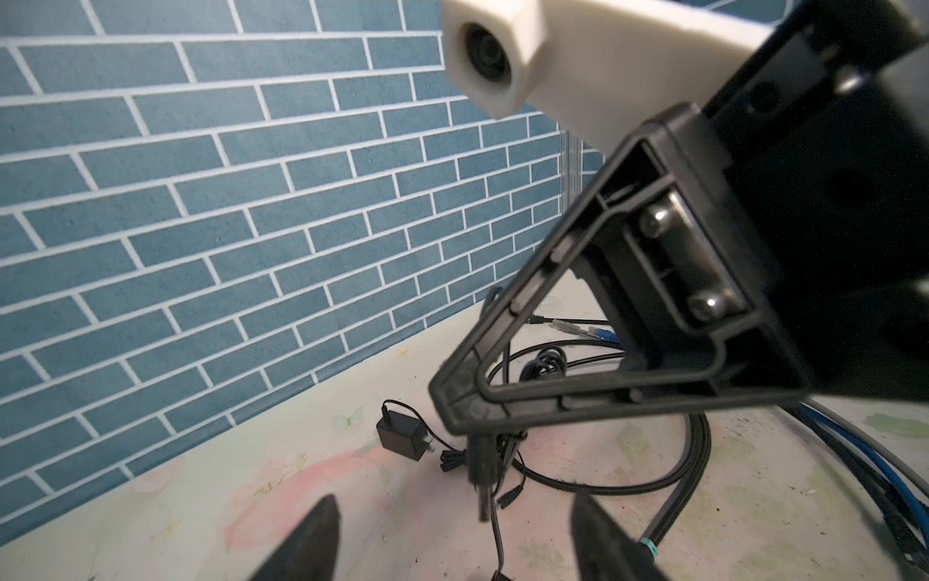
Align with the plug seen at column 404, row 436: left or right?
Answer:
left
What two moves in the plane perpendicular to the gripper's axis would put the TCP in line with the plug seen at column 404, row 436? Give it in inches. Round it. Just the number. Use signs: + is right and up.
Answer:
[-2, -7]
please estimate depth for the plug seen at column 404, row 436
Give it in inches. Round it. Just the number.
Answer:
13
